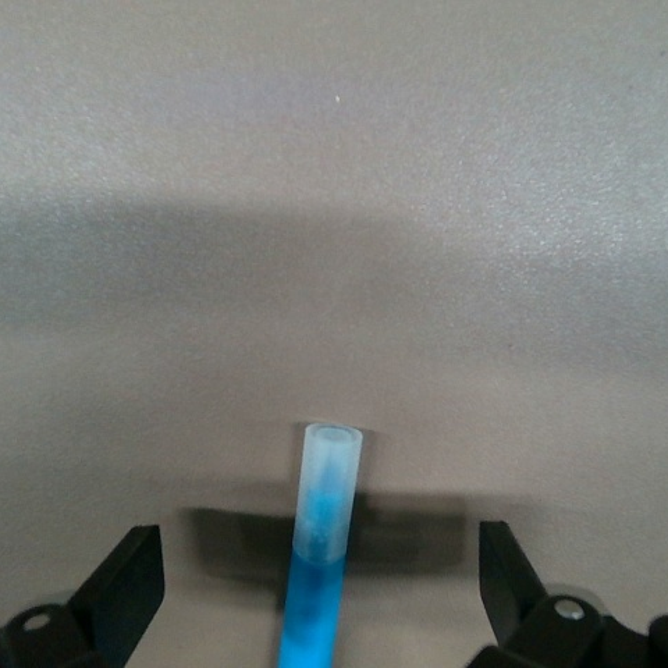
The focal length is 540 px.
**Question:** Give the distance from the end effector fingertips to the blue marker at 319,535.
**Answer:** roughly 0.7 inches

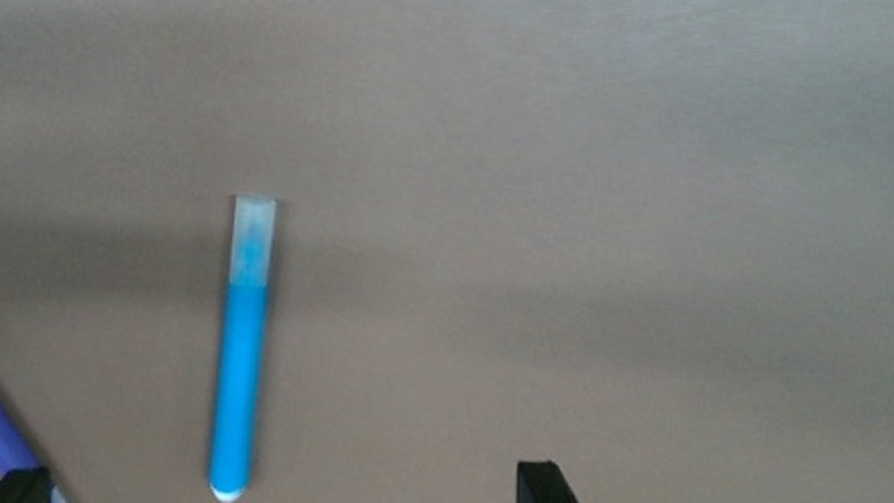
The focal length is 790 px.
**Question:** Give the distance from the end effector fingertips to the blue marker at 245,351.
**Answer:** roughly 6.2 inches

